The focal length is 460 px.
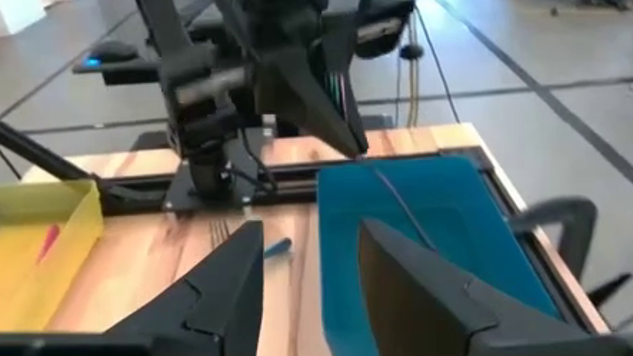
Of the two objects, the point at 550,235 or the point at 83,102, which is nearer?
the point at 550,235

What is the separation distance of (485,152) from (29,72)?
4.047 meters

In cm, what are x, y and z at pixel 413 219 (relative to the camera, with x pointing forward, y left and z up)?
(57.7, -11.5, -4.9)

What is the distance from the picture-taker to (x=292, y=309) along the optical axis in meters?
0.486

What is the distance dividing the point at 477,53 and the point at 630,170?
150.1cm

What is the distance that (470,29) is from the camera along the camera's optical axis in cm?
370.0

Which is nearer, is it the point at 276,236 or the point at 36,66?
the point at 276,236

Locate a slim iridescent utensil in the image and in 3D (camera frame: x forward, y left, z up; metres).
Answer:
[405, 208], at (0.578, -0.106, -0.036)

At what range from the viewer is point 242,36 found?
0.305 metres

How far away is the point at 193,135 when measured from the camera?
55.7 cm

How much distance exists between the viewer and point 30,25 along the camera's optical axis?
494.4 centimetres

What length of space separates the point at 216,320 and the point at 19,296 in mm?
507

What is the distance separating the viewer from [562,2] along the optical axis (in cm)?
405.6

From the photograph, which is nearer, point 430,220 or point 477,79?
point 430,220

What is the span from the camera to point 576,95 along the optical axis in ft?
8.706

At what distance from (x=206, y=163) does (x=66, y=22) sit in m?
5.260

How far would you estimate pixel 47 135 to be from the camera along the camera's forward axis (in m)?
2.677

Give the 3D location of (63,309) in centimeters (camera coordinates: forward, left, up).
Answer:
(50.3, 28.6, -14.9)
